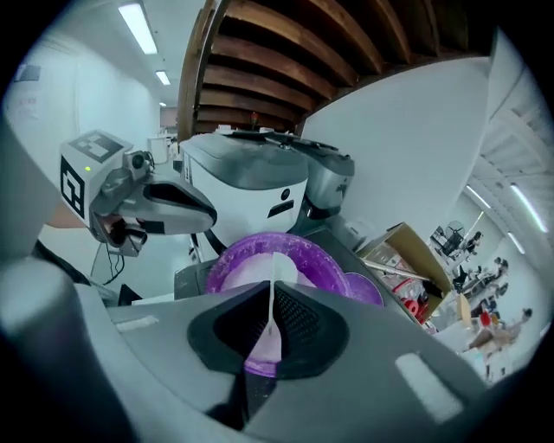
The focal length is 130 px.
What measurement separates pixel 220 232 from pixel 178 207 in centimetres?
38.7

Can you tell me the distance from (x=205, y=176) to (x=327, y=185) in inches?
30.33

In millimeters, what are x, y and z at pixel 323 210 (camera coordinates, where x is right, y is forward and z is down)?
(377, 986, -57)

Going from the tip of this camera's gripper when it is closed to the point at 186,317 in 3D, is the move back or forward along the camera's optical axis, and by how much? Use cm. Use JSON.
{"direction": "back", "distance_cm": 6.4}

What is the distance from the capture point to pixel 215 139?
0.420 m

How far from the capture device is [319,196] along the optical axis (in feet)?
2.991

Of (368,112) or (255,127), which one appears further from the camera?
(255,127)

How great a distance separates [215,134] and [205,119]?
1044 millimetres

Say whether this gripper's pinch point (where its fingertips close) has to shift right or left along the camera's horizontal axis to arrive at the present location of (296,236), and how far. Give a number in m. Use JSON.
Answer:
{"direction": "right", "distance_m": 0.039}

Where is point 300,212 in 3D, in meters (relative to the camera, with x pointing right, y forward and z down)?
(0.196, 0.985, -0.043)

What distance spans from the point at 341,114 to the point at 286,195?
1232mm

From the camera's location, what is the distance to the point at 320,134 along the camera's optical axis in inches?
50.88

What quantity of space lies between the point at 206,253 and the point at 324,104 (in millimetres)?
1733

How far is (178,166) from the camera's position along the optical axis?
55.6cm

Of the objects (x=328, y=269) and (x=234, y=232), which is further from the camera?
(x=234, y=232)

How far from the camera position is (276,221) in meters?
0.557

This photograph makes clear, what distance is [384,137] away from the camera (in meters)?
0.798

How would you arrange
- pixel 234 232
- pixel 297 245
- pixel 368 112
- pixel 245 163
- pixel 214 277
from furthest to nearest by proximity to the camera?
pixel 368 112 > pixel 234 232 > pixel 245 163 > pixel 297 245 > pixel 214 277

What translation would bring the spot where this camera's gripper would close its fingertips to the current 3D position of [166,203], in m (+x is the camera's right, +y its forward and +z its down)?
(-0.105, 0.005, -0.068)

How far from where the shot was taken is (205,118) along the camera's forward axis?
43.43 inches

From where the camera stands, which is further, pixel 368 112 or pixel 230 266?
pixel 368 112

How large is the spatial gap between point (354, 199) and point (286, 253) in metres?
1.320

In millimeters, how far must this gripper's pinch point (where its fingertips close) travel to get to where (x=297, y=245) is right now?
96

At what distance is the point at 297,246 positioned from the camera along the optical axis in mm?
193

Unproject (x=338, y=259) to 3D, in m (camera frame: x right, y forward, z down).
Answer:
(0.204, 0.383, 0.132)

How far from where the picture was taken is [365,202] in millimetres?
1128

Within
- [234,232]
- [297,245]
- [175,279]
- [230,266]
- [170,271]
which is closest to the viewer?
[230,266]
